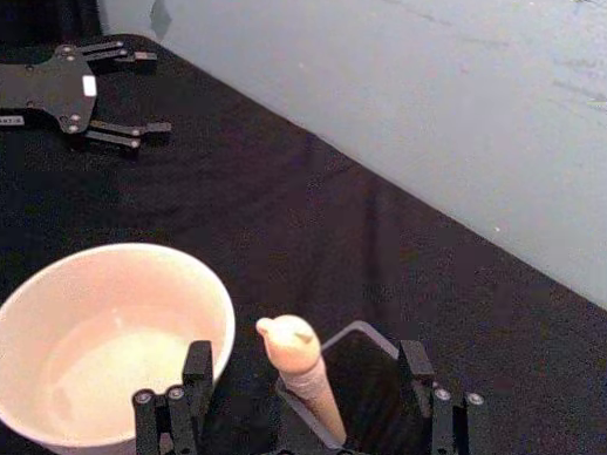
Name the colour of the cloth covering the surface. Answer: Black
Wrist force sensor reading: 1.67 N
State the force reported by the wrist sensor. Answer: The wrist sensor reports a force of 1.67 N.
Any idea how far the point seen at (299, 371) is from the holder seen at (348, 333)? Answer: It's about 48 millimetres.
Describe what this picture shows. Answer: A robot's gripper is over a dark cloth-covered surface with a round bowl and a stick-like object with a rounded, animal-like head resting in a dark square-rimmed container, while another gripper is visible in the upper left.
